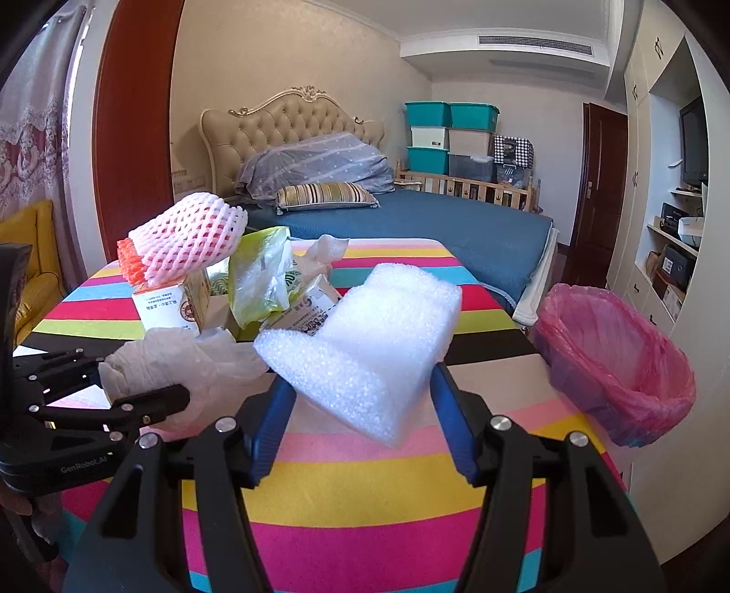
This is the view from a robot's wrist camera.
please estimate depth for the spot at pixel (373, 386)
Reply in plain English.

Close to 8.8 centimetres.

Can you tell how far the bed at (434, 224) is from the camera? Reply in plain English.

The bed at (434, 224) sits about 122.1 centimetres away.

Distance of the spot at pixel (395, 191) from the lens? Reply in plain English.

The camera is 218.4 centimetres from the spot at pixel (395, 191).

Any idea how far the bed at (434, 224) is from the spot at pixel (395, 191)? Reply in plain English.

Roughly 110.6 centimetres.

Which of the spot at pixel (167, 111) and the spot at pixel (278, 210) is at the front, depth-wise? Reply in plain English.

The spot at pixel (167, 111) is closer.

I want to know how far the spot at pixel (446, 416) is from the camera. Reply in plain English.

Depth: 8.9 centimetres.

